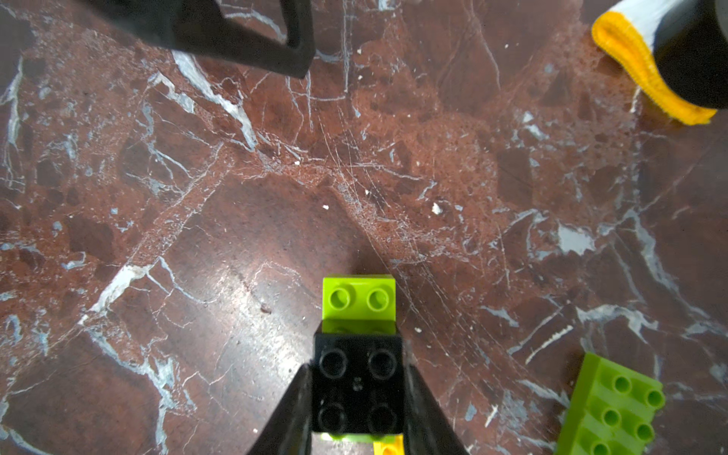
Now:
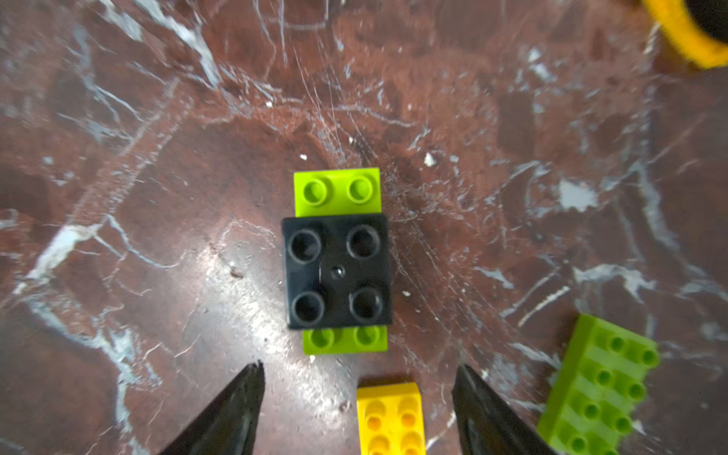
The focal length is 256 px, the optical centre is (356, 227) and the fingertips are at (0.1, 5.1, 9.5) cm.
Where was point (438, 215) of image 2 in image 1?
[446, 258]
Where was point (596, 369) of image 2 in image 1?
[603, 409]
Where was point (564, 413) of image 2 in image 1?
[574, 452]
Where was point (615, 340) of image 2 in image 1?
[619, 380]
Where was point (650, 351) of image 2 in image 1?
[656, 392]
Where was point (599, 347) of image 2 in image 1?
[604, 386]
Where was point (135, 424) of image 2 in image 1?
[171, 447]
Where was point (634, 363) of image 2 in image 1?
[641, 404]
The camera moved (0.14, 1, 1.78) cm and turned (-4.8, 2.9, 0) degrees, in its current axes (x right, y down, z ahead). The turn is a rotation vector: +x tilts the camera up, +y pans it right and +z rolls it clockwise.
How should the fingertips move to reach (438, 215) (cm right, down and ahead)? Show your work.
In image 1: (446, 258)
Lens distortion: small, but non-square pixels can throw off triangulation
Depth by eye: about 13.3 cm
Right of the camera = (x - centre x) * depth / focal length = (438 - 356) * 13.3 / 256 = 4.3 cm
Down from the camera = (y - centre y) * depth / focal length = (215 - 227) * 13.3 / 256 = -0.6 cm
Offset = (right, down, depth) - fingertips = (4.3, -0.6, 13.3) - (0.1, 5.1, 9.5) = (4.2, -5.7, 3.8) cm
Would closing now pinch that exact spot? no
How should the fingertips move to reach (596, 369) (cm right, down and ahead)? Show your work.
In image 1: (603, 409)
Lens distortion: small
With the camera's turn undone = (603, 409) rotated by (4.8, -2.9, 0) degrees = (567, 371)
Shift in x = 567 - 596 = -29 px
Pixels from centre = 567 - 356 = 211 px
Depth = (focal length * move right - pixels from centre * move ahead) / shift = (256 * 0.14 - 211 * 1.78) / (-29) = (35.84 - 375.58) / (-29) = -339.74 / (-29) = 11.7 cm
Right of the camera: about 11.0 cm
Down from the camera: about 6.1 cm
Offset = (right, down, depth) - fingertips = (11.0, 6.1, 11.7) - (0.1, 5.1, 9.5) = (10.9, 1.0, 2.2) cm
Would closing now pinch that exact spot? no
